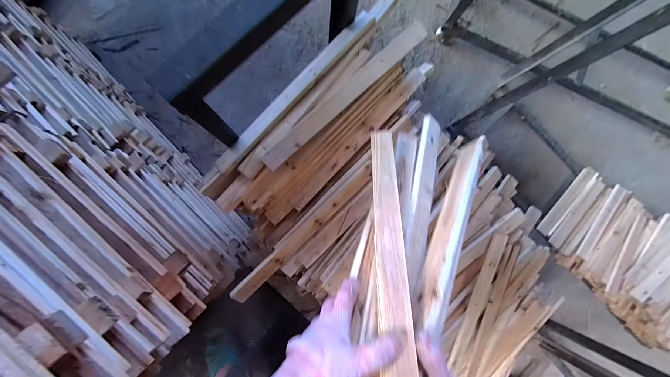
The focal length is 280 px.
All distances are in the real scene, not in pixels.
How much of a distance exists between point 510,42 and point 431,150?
72.35 inches

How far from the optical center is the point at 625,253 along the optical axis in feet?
4.777

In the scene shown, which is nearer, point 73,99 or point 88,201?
point 88,201

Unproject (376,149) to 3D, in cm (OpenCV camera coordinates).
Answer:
(8.0, -7.4, 54.6)

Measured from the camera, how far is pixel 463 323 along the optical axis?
0.860 meters

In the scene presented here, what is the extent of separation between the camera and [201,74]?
403mm

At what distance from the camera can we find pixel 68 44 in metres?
1.197

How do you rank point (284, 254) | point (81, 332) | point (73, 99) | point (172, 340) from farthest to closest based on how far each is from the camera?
point (73, 99), point (284, 254), point (172, 340), point (81, 332)

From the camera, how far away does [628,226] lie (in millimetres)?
1475

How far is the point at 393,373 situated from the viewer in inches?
12.30

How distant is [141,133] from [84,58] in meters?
0.590

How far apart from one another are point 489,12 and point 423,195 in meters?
1.833

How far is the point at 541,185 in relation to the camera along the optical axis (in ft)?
5.610

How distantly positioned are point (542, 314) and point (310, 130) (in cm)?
121.4

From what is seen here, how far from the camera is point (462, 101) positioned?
1664 mm

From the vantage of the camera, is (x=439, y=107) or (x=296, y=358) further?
(x=439, y=107)

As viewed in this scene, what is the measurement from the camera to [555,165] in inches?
65.33

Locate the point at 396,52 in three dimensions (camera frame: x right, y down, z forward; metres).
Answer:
(0.146, -0.321, 0.668)

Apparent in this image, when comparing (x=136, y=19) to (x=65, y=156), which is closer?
(x=65, y=156)

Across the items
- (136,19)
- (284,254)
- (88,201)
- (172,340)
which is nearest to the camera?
(172,340)

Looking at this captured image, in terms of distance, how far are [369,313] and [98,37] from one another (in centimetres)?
194.9

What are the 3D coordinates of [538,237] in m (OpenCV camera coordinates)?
(1.124, 0.273, 1.570)

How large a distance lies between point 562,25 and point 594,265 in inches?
56.49
